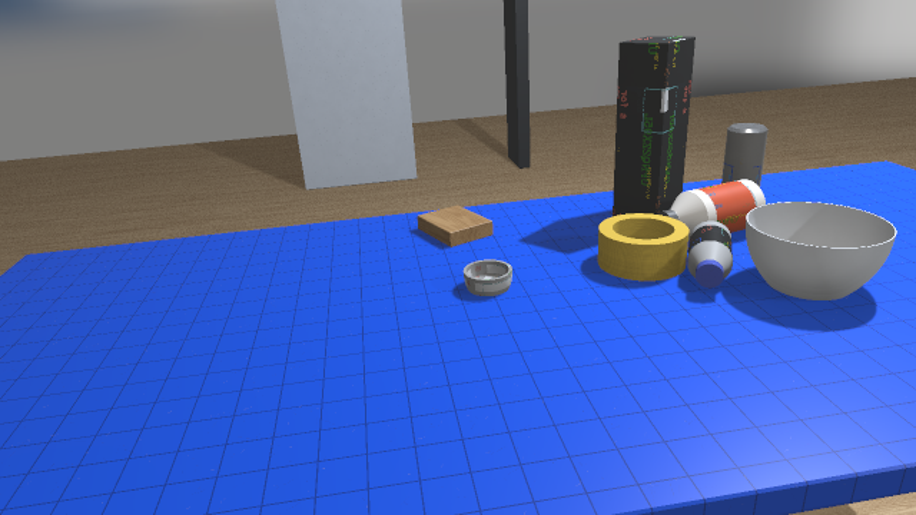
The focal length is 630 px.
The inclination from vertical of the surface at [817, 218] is 9°.
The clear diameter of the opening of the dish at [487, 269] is 5.2 cm.
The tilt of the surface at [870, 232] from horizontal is 80°.
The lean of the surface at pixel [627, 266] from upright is 0°.
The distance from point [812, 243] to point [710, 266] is 16.8 cm.
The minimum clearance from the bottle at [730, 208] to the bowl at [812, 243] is 6.6 cm.
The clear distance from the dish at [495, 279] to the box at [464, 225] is 11.1 cm.
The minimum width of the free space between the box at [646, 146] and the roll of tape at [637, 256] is 7.4 cm.
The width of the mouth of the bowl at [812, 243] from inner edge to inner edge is 14.5 cm.
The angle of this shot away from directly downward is 67°.
